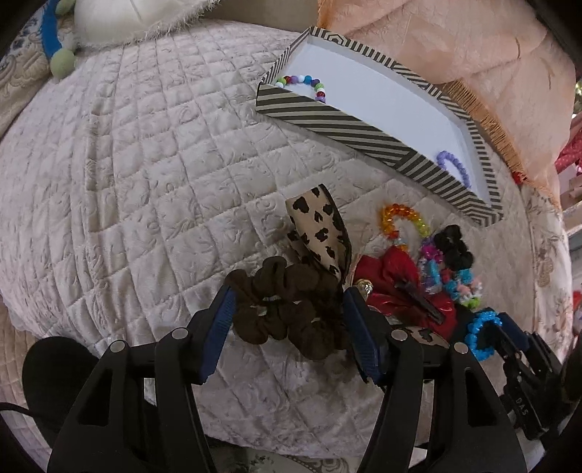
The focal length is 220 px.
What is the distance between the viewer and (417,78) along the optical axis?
0.260 metres

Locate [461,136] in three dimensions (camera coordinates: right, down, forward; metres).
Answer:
(0.319, -0.188, 0.289)

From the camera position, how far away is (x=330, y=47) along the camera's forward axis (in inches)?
10.26

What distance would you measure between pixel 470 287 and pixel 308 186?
208 millimetres

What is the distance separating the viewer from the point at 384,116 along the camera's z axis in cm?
23.2

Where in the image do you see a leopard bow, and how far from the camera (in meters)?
[320,226], 0.123 meters

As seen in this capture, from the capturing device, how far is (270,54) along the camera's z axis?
0.238m

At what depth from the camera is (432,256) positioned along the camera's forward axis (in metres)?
0.168

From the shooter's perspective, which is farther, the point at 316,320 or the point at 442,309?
the point at 442,309

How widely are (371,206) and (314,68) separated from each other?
20.9cm

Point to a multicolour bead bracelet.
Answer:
(302, 79)

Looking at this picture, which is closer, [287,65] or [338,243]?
[338,243]

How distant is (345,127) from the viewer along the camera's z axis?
6.93 inches

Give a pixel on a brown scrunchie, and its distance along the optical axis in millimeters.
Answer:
(287, 309), 112 millimeters

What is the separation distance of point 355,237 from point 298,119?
0.380 feet

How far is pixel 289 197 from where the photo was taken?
16.7 cm

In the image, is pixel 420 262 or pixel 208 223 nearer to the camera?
pixel 208 223

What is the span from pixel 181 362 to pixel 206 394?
0.084 metres

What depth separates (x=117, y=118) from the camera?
0.157m

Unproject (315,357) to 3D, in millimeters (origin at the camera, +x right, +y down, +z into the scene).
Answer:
(15, 64, 108)
